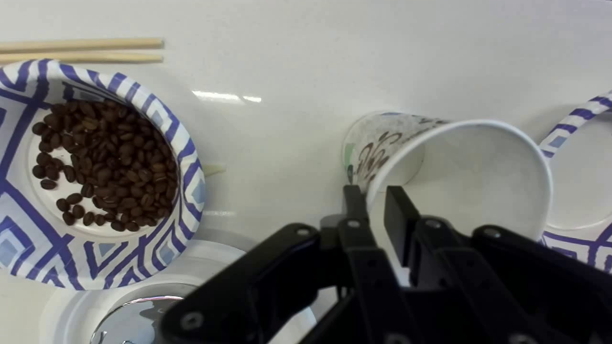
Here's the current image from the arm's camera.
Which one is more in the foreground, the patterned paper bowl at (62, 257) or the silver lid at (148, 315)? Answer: I'd say the patterned paper bowl.
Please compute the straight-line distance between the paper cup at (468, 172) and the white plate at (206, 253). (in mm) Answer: roughly 191 mm
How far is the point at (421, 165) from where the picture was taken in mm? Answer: Looks like 265 mm.
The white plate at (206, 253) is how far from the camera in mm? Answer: Close to 260 mm.
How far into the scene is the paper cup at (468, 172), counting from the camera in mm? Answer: It's 220 mm away.
